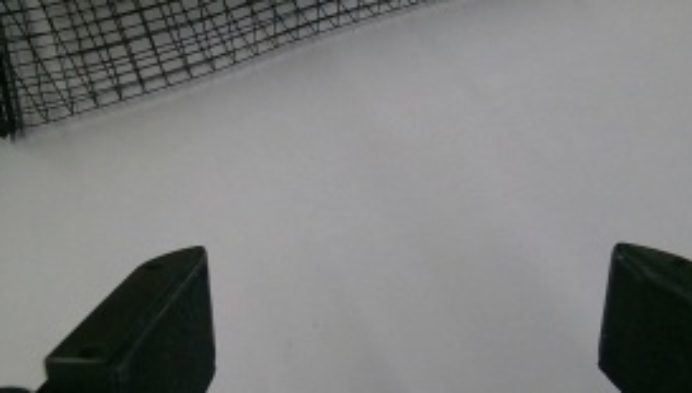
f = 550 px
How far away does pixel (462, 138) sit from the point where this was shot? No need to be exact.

It's 295mm away.

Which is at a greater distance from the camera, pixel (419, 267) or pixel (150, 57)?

The farther one is pixel (150, 57).

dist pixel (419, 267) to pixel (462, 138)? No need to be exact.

Looks like 82mm.

